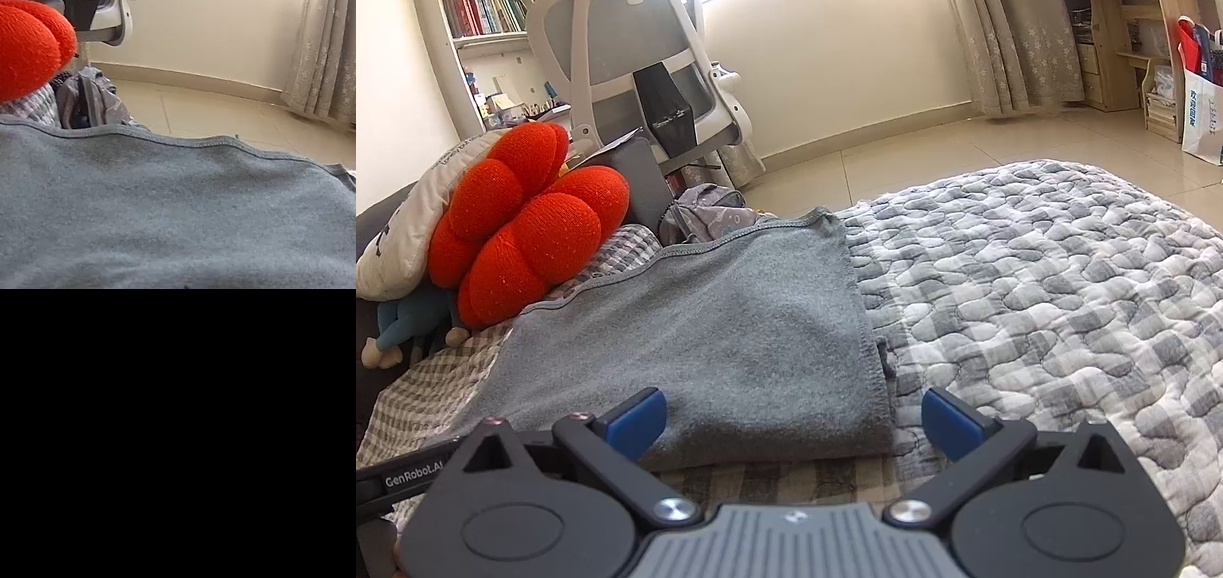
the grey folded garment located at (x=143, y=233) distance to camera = 21.9cm
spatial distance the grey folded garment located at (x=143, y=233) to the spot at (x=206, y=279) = 6.1cm
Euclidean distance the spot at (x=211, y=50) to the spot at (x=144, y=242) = 214.9cm
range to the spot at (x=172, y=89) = 222.0cm
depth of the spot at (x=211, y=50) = 224.7cm
